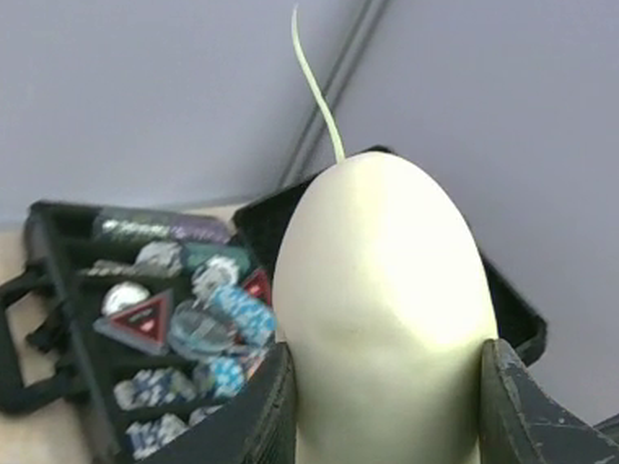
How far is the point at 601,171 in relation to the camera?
766 mm

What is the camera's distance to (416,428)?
12.9 cm

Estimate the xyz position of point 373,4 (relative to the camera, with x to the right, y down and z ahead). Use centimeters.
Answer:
(8.6, -29.6, 92.5)

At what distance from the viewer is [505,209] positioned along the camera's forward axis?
85.1 cm

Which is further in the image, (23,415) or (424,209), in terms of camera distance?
(23,415)

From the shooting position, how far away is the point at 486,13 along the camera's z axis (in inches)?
32.98

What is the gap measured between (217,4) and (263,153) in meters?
0.261

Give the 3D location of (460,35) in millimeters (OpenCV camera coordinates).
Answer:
(187, -243, 863)

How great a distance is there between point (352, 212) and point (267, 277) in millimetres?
627

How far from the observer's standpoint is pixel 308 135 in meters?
1.032

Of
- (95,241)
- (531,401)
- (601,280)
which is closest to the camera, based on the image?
(531,401)

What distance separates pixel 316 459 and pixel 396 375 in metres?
0.026

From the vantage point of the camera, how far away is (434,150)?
35.85 inches

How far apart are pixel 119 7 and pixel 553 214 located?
0.517 meters

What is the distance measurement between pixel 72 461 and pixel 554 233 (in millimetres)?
566

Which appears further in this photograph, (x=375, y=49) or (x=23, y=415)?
(x=375, y=49)

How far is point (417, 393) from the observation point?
0.419ft

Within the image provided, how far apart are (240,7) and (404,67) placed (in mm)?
235

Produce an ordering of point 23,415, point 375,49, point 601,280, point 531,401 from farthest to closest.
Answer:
point 375,49, point 601,280, point 23,415, point 531,401

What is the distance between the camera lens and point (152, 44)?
760 mm

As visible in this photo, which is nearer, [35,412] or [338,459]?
[338,459]

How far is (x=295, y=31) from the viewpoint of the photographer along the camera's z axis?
2.842 ft

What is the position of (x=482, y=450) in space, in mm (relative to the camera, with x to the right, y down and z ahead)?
(30, 38, 117)
